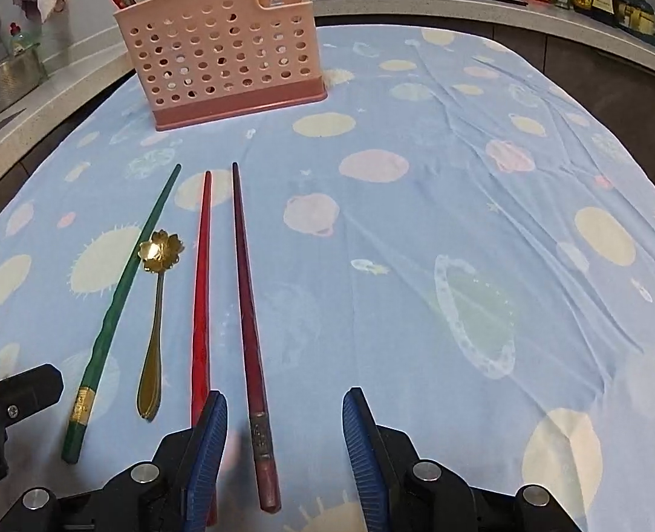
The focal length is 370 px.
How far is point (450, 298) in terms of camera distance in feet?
0.57

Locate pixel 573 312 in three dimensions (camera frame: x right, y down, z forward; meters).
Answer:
(0.127, 0.020, 0.161)

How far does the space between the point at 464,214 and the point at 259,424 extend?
163mm

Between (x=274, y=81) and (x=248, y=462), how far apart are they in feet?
1.08

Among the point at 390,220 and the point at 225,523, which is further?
the point at 390,220

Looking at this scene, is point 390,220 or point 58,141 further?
point 58,141

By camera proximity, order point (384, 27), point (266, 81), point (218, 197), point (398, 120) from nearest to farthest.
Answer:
1. point (218, 197)
2. point (398, 120)
3. point (266, 81)
4. point (384, 27)

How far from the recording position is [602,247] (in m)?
0.19

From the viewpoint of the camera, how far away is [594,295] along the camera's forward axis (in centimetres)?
16.7

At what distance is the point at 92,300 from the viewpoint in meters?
0.20

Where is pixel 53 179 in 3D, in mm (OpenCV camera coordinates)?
(-291, -104, 320)

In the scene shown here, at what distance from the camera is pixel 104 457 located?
12.8cm

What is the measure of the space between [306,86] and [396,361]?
29.2 centimetres

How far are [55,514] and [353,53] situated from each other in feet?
1.80

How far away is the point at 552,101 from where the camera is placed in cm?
34.5

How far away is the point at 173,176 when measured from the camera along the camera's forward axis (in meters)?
0.28

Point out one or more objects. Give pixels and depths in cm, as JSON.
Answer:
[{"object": "red chopstick", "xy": [200, 289], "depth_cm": 19.1}, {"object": "dark chopstick", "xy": [249, 326], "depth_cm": 17.2}, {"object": "pink holder", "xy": [222, 47], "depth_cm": 29.9}, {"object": "gold spoon", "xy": [154, 320], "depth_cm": 18.1}]

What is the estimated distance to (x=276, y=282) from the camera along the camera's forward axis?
0.625 ft
